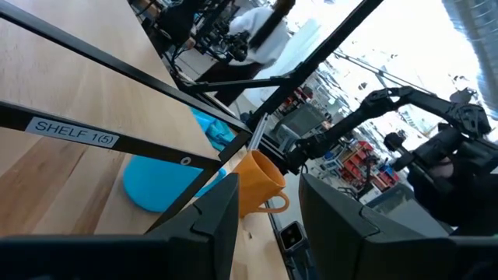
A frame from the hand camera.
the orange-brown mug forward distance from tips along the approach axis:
11.0 inches
